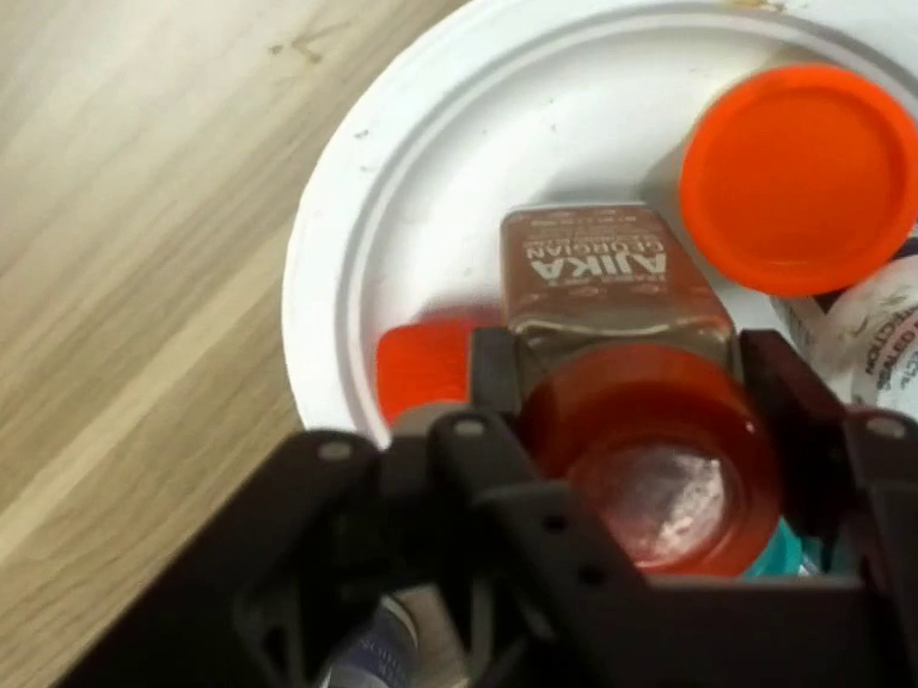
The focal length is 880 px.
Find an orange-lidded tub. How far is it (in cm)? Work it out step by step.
Location: (803, 179)
Edges: (778, 295), (828, 65)
Span in the image = √((828 - 778)² + (295 - 65)²) = 235 px
Actual span ≈ 5.0 cm
Depth = focal length × actual span / span in the image = 880 × 5.0 / 235 = 18.7 cm
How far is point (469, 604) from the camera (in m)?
0.110
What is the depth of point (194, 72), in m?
0.249
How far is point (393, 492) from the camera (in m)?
0.118
